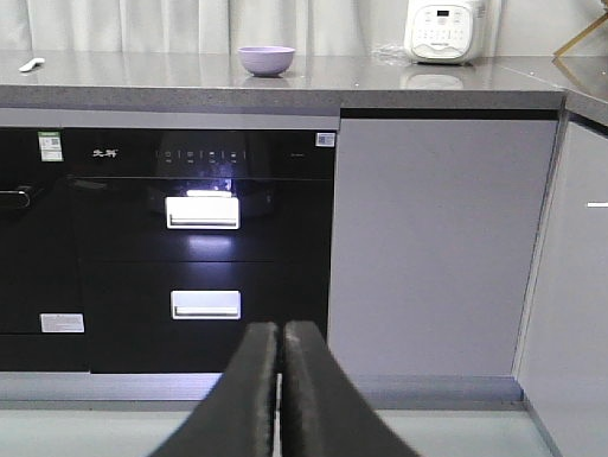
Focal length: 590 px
What is the distance between the camera and the spot at column 8, row 56?
1.6 m, roughly.
In three-dimensional space, how far apart are the spot at column 8, row 56 and the spot at column 70, row 105?
About 0.5 m, straight-line.
So is the spot at column 248, row 190 further from the camera than 1.7 m, would you say? Return a boolean.
false
What depth does the camera see the spot at column 40, row 281 at?
Its depth is about 1.4 m.
what's the real distance the spot at column 512, row 100 to the spot at column 40, row 281
Best guess: 1.1 m.
How much depth separates the spot at column 281, row 360 from the spot at column 70, row 105?
It's 1.1 m farther away.
how far away is the spot at column 179, row 278 from the spot at column 248, row 190
0.3 m
